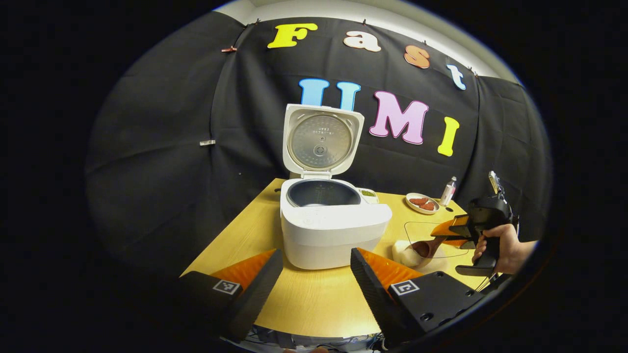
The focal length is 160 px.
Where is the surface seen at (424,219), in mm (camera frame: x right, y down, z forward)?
(494, 203, 568)

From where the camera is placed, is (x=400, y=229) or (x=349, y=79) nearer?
(x=400, y=229)

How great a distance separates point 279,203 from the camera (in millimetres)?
631

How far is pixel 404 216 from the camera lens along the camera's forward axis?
595 mm

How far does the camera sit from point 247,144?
80.2cm

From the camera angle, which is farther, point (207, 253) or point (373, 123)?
point (373, 123)

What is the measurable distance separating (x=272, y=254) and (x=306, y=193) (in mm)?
375

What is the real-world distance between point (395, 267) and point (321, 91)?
32.58 inches

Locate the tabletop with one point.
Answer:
[314,299]

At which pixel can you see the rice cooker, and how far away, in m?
(333,225), 0.256 m

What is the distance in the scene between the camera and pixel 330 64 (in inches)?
23.89

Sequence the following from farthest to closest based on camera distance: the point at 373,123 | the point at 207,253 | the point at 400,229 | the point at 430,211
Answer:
the point at 373,123 → the point at 430,211 → the point at 400,229 → the point at 207,253

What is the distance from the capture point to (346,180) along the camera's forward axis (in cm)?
84.1

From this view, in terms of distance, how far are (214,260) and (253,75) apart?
97.6 cm

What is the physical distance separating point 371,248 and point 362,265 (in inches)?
9.70

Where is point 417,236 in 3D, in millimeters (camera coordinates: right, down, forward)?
(375, 233, 458)

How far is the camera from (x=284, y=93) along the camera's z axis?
0.693 meters

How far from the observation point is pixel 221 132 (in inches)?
29.61

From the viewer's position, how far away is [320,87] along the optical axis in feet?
2.187
